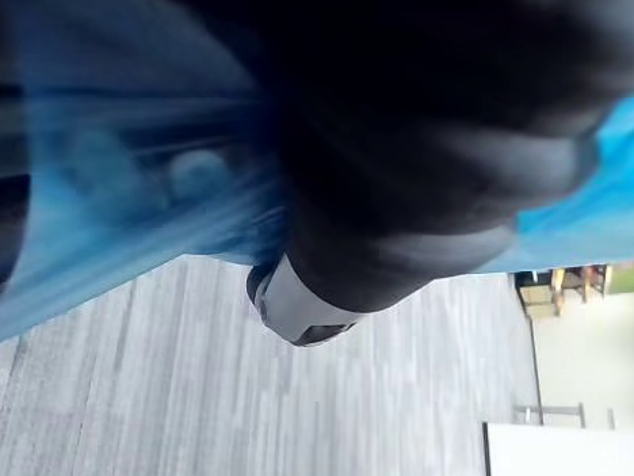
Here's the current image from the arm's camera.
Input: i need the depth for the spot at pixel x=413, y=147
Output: Roughly 63 mm.
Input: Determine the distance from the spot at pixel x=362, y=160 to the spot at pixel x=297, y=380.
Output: That's roughly 1103 mm.
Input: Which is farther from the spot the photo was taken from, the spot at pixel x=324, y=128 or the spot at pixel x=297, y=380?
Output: The farther one is the spot at pixel x=297, y=380.
